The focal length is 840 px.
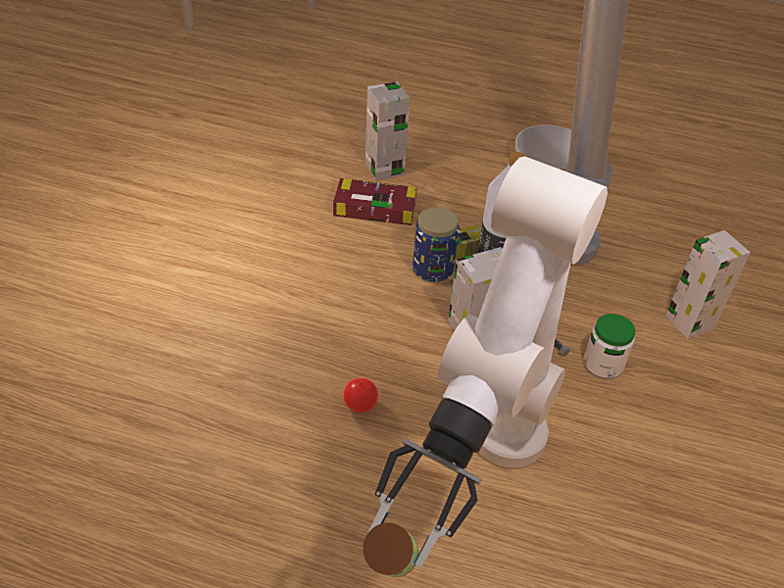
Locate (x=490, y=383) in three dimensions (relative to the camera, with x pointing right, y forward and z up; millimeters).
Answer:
(123, 1058, -112)

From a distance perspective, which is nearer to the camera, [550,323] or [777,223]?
[550,323]

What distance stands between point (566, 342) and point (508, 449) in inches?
12.35

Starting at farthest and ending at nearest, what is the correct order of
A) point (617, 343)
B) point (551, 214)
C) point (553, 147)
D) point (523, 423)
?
1. point (553, 147)
2. point (617, 343)
3. point (523, 423)
4. point (551, 214)

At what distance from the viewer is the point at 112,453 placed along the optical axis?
139.8 centimetres

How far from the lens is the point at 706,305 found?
1587mm

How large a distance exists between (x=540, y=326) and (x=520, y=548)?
0.381 m

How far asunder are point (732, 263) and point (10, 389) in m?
1.303

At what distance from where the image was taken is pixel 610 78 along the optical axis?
1.513 metres

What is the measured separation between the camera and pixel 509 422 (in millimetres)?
1374

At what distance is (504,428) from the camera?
1388 mm

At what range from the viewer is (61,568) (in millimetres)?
1251

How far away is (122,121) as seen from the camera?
207.7cm

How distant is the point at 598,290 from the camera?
1733mm

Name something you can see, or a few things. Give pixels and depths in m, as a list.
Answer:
- jar (435, 244): 1.648 m

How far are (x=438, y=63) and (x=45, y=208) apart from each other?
112.0 centimetres

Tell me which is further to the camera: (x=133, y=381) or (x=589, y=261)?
(x=589, y=261)

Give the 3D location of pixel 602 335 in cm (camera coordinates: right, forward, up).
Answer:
(37.4, 150.4, -7.4)
